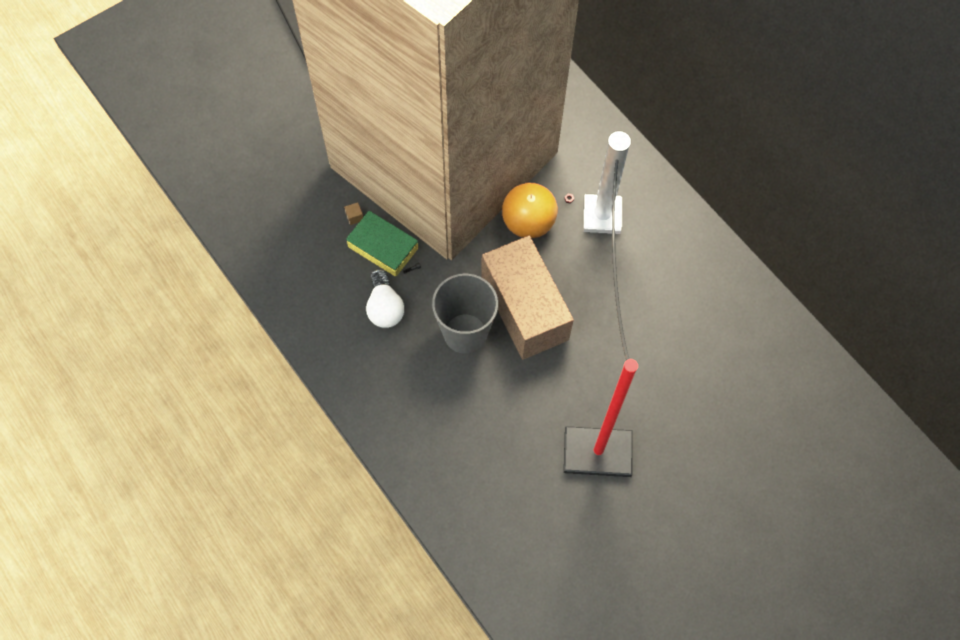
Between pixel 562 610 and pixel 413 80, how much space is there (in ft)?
2.363

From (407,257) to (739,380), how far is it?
52.5cm

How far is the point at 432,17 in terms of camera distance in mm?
1164

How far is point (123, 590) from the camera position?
214.3 cm

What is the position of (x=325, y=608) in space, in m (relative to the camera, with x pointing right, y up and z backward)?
(-0.300, -0.560, -2.132)

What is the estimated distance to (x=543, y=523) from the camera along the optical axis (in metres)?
1.519

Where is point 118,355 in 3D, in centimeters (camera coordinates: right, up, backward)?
(-76.8, -7.5, -233.5)

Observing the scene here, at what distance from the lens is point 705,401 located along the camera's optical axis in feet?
5.219

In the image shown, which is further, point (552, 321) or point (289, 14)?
point (289, 14)

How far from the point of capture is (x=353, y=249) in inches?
66.01

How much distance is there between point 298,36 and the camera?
1.823 metres

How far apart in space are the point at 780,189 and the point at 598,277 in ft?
1.520

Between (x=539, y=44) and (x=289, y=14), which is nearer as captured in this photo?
(x=539, y=44)

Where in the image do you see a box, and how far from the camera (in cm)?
(527, 297), 156.7 cm

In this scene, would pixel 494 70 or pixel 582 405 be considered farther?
pixel 582 405

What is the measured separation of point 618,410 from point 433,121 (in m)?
0.423

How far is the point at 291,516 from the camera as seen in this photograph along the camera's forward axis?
220.3 centimetres

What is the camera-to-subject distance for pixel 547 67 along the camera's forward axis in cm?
147.8

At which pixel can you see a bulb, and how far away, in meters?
[384,302], 1.588 meters
